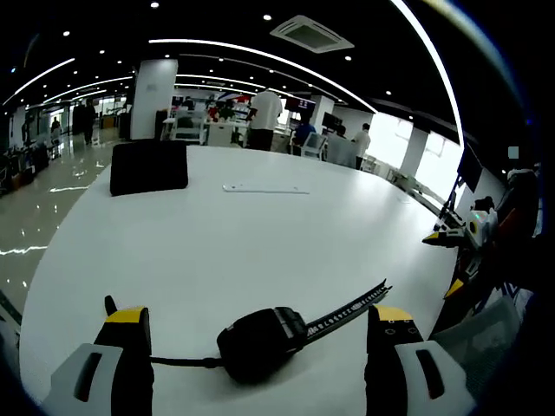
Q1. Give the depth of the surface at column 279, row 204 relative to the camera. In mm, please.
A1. 512 millimetres or so.

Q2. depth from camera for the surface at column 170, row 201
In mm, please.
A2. Roughly 401 millimetres from the viewpoint.

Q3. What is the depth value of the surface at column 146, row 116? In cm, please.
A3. The surface at column 146, row 116 sits about 368.2 centimetres away.

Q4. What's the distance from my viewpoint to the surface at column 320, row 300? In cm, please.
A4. Approximately 26.0 centimetres.

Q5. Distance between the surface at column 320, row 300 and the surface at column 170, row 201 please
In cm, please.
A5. I get 38.4 centimetres.

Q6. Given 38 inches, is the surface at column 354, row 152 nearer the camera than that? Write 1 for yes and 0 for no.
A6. 0

